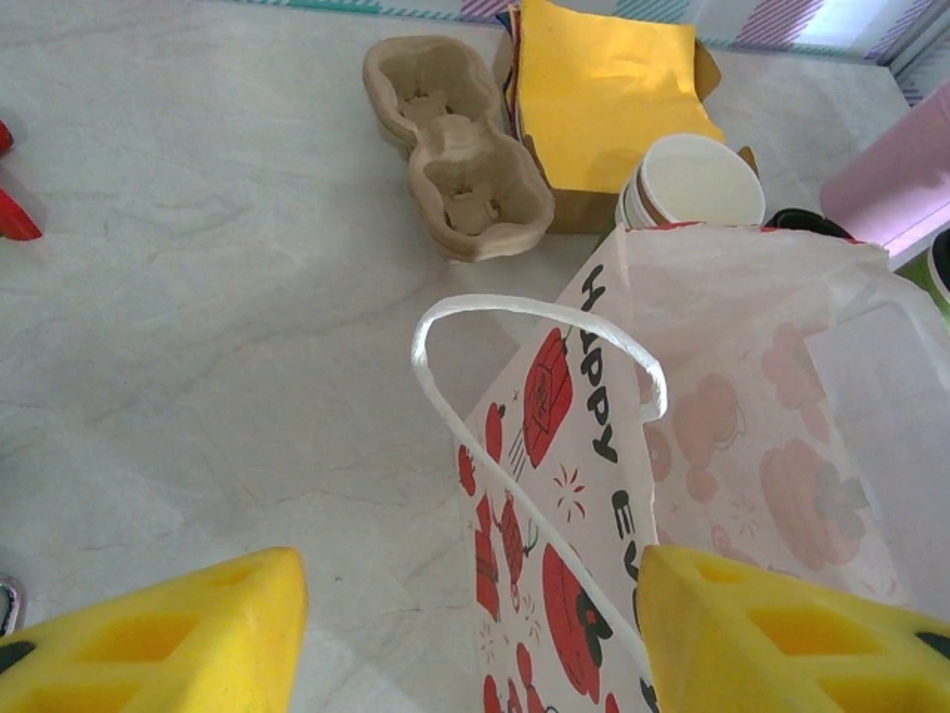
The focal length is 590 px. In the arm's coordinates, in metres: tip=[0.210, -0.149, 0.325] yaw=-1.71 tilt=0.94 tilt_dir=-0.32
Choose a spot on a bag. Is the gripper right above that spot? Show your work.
Bag: pixel (582, 474)
Spot straight below the gripper: (349, 629)
Gap right in the image ≈ 0.061 m
Gap up in the image ≈ 0.044 m
Image right, in the arm's axes = (cos(yaw), sin(yaw)) = (cos(-1.71), sin(-1.71)) = (-0.139, -0.990)
Image up, in the arm's axes = (-sin(yaw), cos(yaw)) = (0.990, -0.139)
Move = gap right × image right + gap up × image up = 0.061 × (-0.139, -0.990) + 0.044 × (0.990, -0.139) = (0.035, -0.067) m
Target = tip + move = (0.210, -0.149) + (0.035, -0.067) = (0.245, -0.216) m
Distance to move = √(0.035² + (-0.067)²) = 0.076 m
Lined up (within 0.02 m)? 0.076 ≥ 0.02, so no
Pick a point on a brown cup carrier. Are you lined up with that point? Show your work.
Brown cup carrier: pixel (483, 199)
Spot straight below the gripper: (349, 629)
Gap right in the image ≈ 0.082 m
Gap up in the image ≈ 0.331 m
Image right, in the arm's axes = (cos(yaw), sin(yaw)) = (cos(-1.71), sin(-1.71)) = (-0.139, -0.990)
Image up, in the arm's axes = (-sin(yaw), cos(yaw)) = (0.990, -0.139)
Move = gap right × image right + gap up × image up = 0.082 × (-0.139, -0.990) + 0.331 × (0.990, -0.139) = (0.316, -0.127) m
Target = tip + move = (0.210, -0.149) + (0.316, -0.127) = (0.526, -0.276) m
Distance to move = √(0.316² + (-0.127)²) = 0.341 m
Lined up (within 0.02 m)? 0.341 ≥ 0.02, so no
